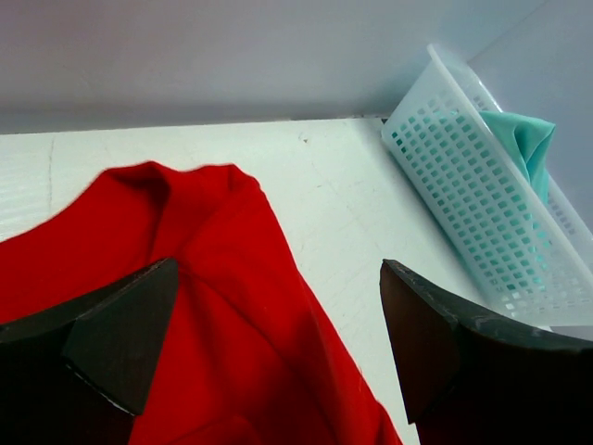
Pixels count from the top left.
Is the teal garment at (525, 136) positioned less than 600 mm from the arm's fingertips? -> yes
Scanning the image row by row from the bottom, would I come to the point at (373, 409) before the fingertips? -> Yes.
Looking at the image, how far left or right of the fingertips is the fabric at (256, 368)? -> Approximately 10 mm left.
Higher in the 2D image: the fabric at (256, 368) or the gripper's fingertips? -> The gripper's fingertips are higher in the 2D image.
